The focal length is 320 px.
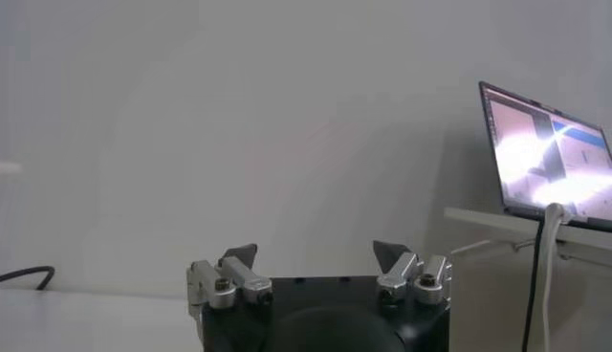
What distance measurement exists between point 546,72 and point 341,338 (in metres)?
0.935

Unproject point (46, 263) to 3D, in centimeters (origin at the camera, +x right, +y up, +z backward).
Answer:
(-37.3, -11.6, -44.4)

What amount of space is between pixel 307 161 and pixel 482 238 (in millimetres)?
313

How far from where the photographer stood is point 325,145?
585 millimetres

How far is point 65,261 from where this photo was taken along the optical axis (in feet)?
1.481

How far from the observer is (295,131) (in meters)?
0.566

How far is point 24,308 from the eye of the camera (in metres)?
0.382

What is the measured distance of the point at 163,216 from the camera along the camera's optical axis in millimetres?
495

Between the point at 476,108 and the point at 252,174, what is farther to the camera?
the point at 476,108

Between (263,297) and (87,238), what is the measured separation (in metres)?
0.441

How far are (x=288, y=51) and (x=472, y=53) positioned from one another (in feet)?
1.387

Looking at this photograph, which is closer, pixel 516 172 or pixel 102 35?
pixel 102 35

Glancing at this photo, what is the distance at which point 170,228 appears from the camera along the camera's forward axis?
1.635ft

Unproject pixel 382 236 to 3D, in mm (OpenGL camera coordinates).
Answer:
(149, -109, -624)

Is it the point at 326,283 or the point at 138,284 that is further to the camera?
the point at 138,284

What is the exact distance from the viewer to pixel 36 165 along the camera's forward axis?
1.453 ft

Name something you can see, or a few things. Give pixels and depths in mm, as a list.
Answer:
- open laptop [550,158]: 603 mm

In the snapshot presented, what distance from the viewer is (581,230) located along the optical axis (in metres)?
0.349
